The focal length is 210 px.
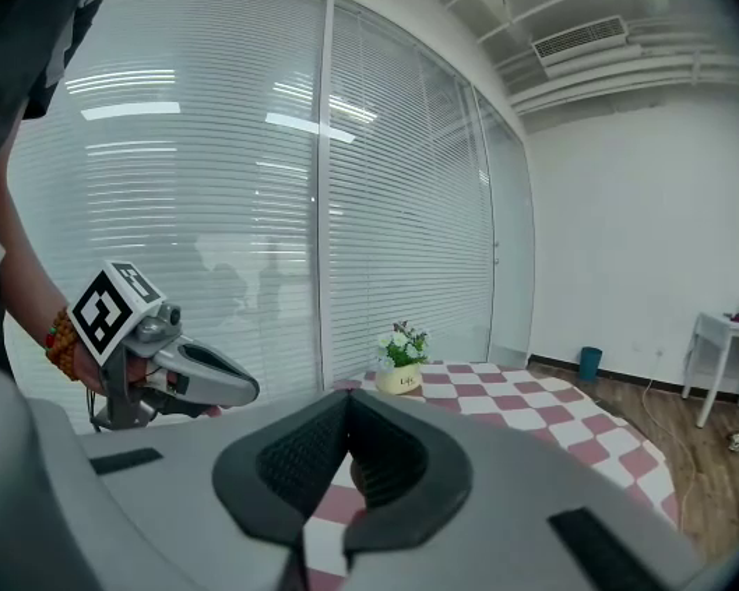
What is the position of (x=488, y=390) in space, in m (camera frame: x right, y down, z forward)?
(0.324, 0.258, 0.512)

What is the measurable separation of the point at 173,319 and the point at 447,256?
0.942 metres

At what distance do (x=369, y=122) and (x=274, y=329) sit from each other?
0.751 meters

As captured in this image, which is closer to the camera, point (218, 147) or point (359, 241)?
point (218, 147)

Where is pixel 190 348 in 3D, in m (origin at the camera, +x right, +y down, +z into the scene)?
(-0.189, 0.058, 0.178)

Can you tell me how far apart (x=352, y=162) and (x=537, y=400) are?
2.789 ft

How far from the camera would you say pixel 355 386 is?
58.3cm

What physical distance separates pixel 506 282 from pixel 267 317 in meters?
1.436

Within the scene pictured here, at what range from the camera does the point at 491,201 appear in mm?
1123

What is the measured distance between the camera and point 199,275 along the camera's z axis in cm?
40.8

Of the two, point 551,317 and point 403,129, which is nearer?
point 403,129

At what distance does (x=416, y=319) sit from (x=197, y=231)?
773mm

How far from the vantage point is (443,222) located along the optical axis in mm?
875

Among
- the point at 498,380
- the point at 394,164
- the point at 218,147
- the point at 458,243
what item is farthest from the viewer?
the point at 458,243

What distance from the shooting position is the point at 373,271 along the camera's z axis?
68.7 cm

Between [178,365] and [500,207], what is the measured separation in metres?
1.610

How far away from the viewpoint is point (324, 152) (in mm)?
528

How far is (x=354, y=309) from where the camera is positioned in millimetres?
660

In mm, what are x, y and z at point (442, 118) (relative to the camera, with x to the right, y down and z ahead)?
(377, -885, 846)

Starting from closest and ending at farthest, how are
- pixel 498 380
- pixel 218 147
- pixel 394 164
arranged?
pixel 218 147
pixel 498 380
pixel 394 164

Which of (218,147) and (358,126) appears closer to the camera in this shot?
(218,147)

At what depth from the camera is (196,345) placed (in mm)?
185

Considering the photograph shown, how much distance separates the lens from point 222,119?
372 mm
